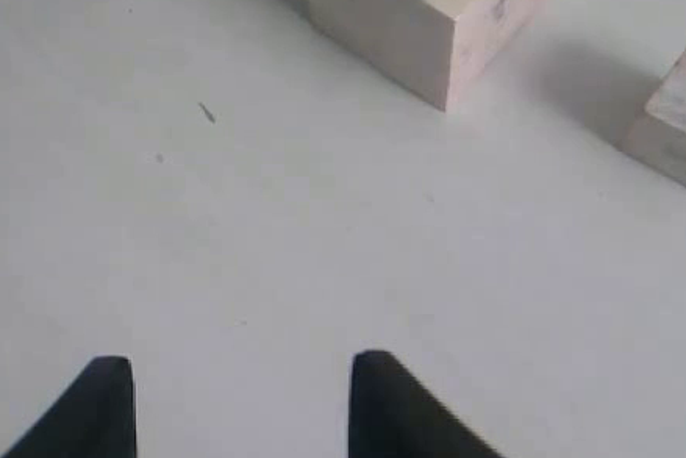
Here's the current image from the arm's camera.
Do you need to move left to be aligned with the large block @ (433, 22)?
No
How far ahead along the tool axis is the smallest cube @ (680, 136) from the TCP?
18.0 centimetres
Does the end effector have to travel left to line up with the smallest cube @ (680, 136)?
No
